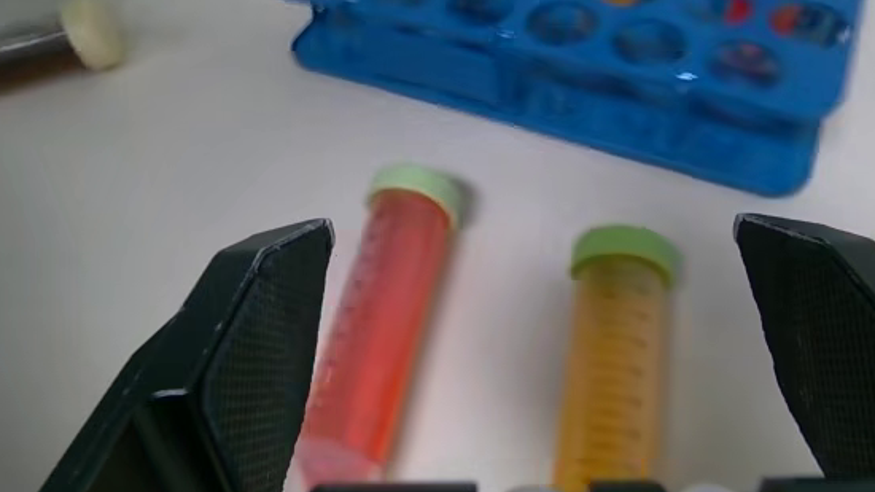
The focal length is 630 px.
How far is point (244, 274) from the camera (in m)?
0.073
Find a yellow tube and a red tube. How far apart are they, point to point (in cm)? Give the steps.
Yellow tube: pixel (618, 347), depth ~ 18.6 cm
Red tube: pixel (379, 325), depth ~ 19.9 cm
Offset across the image ~ 7.3 cm
Depth offset = 19.9 - 18.6 = 1.3 cm
Total distance = sqrt(offset across the image**2 + depth offset**2) = sqrt(7.3**2 + 1.3**2) = 7.4 cm
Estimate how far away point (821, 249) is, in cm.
7.9
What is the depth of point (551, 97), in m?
0.271
